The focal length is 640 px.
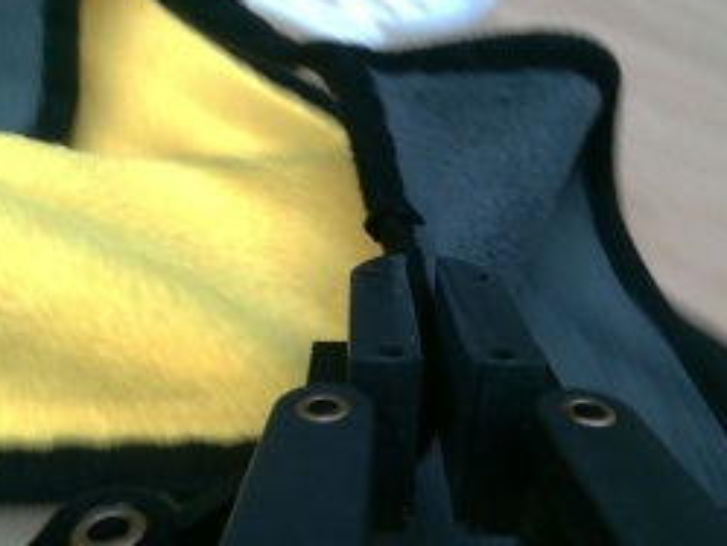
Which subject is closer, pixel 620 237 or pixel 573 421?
pixel 573 421

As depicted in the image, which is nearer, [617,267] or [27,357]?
[27,357]

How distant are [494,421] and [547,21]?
0.663 feet

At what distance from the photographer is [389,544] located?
113 mm

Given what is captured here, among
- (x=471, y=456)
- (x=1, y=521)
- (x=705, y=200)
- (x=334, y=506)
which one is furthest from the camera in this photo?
(x=705, y=200)

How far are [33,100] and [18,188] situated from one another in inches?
1.76

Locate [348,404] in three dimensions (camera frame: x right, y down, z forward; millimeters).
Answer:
(-2, 15, 72)

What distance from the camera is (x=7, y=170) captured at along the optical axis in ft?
0.432

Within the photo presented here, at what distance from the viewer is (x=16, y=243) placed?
0.389ft

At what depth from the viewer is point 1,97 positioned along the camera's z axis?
16.1 centimetres

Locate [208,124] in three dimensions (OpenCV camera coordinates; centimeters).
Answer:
(-3.8, -3.7, 15.8)

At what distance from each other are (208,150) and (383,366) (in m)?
0.095

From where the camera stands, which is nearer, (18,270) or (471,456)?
(471,456)

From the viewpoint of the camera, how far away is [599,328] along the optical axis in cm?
15.5

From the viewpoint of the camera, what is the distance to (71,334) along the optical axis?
0.109 m

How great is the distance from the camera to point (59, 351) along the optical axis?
0.356 feet

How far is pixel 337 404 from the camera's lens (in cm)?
7.3

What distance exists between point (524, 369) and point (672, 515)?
0.077 feet

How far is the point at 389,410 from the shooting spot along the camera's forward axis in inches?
3.05

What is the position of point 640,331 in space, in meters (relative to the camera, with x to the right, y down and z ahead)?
(0.070, 0.015, 0.158)

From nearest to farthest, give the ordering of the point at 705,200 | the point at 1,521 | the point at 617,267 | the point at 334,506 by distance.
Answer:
the point at 334,506
the point at 1,521
the point at 617,267
the point at 705,200

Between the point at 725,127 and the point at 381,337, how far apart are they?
191 mm

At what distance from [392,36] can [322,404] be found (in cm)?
15.3
